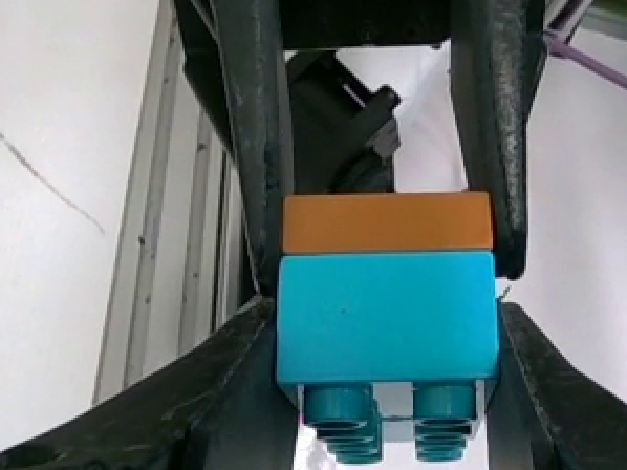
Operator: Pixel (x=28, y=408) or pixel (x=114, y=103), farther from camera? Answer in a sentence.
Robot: Of pixel (x=28, y=408) and pixel (x=114, y=103), the more remote from the camera is pixel (x=114, y=103).
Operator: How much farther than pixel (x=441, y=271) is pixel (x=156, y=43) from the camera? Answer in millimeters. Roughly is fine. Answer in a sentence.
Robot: From the viewpoint, pixel (x=156, y=43) is farther than pixel (x=441, y=271) by approximately 532 millimeters.
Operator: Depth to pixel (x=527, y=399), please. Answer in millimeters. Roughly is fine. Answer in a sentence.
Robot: The distance between the lens and pixel (x=527, y=399) is 93 millimeters.
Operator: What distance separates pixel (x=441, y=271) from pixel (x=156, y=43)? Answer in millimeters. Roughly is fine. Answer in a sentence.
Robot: In the real scene, pixel (x=441, y=271) and pixel (x=156, y=43) are separated by 571 millimeters, point to point.
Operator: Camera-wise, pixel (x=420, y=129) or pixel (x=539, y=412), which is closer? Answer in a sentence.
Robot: Of pixel (x=420, y=129) and pixel (x=539, y=412), the camera is closer to pixel (x=539, y=412).
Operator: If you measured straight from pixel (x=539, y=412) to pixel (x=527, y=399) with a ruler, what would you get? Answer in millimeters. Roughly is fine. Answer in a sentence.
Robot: The segment joining pixel (x=539, y=412) and pixel (x=527, y=399) has a length of 4 millimeters.
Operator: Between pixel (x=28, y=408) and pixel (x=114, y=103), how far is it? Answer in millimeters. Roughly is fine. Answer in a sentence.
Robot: The distance separating pixel (x=114, y=103) and pixel (x=28, y=408) is roughly 230 millimeters.
